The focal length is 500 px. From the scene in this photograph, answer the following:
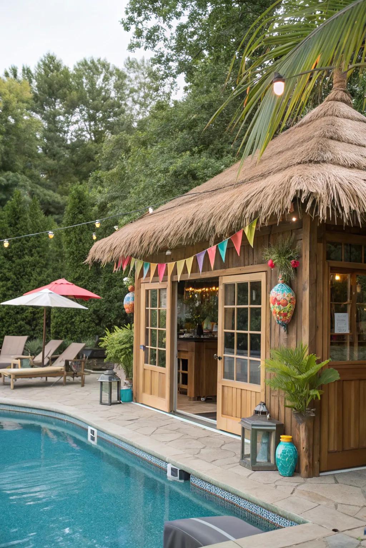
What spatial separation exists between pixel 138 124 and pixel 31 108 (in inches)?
216

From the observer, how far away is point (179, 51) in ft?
40.9

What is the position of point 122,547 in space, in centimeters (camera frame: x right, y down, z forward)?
(-44, 201, 365)

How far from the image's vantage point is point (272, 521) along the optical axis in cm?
373

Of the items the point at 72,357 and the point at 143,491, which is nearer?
the point at 143,491

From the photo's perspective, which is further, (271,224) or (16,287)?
(16,287)

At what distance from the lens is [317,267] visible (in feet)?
15.6

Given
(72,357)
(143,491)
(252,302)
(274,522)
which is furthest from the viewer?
(72,357)

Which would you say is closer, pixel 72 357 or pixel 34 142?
pixel 72 357

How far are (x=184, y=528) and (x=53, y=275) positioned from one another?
11.8m

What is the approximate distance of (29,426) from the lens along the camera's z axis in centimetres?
740

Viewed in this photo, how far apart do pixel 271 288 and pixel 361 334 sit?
1.01 m

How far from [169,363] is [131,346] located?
1.86 m

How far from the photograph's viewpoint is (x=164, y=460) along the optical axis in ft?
16.5

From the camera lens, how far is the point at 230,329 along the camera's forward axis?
5984mm

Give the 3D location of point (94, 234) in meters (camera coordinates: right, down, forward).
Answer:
(-1.81, -0.82, 10.22)

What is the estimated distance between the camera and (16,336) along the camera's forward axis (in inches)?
484

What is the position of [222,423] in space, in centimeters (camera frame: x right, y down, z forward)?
(48, 184, 614)

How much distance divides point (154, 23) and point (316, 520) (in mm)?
12004

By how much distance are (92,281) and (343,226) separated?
9.64 m

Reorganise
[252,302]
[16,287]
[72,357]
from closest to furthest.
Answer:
1. [252,302]
2. [72,357]
3. [16,287]

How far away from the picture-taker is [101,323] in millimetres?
13719

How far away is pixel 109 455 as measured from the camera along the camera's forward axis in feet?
19.3
